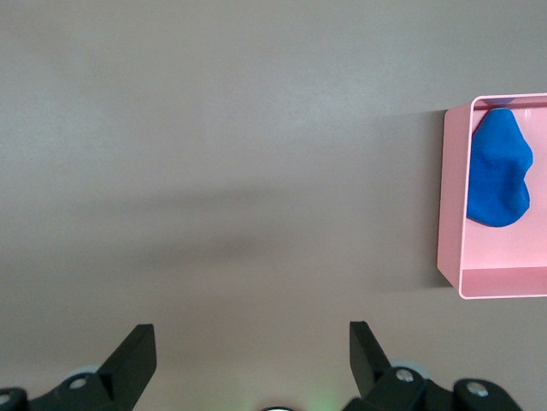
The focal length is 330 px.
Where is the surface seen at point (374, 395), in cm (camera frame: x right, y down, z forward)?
(2.9, 5.5, 9.5)

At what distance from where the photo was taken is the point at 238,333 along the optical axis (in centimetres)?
67.3

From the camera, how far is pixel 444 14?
21.67 inches

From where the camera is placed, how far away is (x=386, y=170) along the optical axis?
60.3 cm

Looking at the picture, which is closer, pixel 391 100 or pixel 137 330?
pixel 137 330

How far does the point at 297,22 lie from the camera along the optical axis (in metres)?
0.558

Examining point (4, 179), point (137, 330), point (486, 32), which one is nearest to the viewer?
point (137, 330)

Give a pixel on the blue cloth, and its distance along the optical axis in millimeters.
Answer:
(497,168), 545 millimeters

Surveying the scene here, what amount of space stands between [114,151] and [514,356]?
88.5 cm

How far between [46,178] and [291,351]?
58.6 cm

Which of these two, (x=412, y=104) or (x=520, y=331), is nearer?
(x=412, y=104)

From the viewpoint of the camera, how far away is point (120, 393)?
116 millimetres

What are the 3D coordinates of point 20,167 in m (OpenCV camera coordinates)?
(-0.481, -0.074, 0.617)

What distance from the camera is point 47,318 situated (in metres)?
0.678

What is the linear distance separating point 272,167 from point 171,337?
0.407 meters

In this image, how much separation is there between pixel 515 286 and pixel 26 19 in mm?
963

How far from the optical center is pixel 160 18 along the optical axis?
562 millimetres

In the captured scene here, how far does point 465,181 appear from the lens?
511 mm

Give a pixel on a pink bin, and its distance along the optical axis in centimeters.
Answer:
(452,197), 55.7 centimeters
